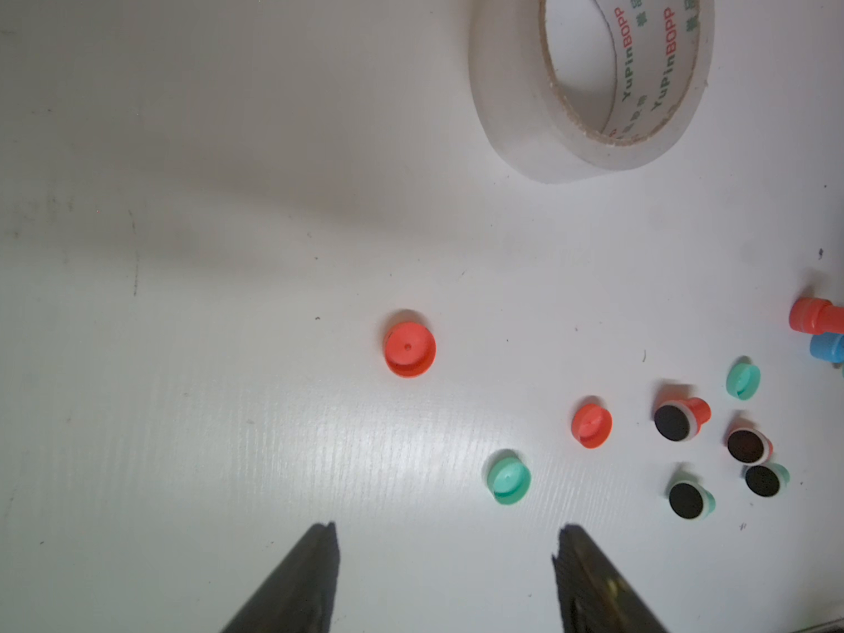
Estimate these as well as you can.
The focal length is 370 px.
TCP-closest the red cap seen at column 410, row 339 or the tape roll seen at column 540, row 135 = red cap
